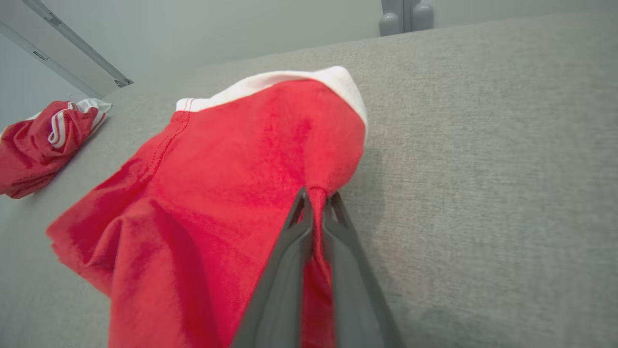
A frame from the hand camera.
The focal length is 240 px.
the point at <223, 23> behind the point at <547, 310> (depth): 43.9 centimeters
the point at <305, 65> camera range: 23.3 centimeters
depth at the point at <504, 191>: 11.5 centimeters
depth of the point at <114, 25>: 60.0 centimeters
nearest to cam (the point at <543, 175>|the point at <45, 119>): the point at <543, 175>
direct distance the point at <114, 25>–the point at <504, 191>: 87.3 centimeters
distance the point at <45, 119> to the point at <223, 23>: 38.1 centimeters
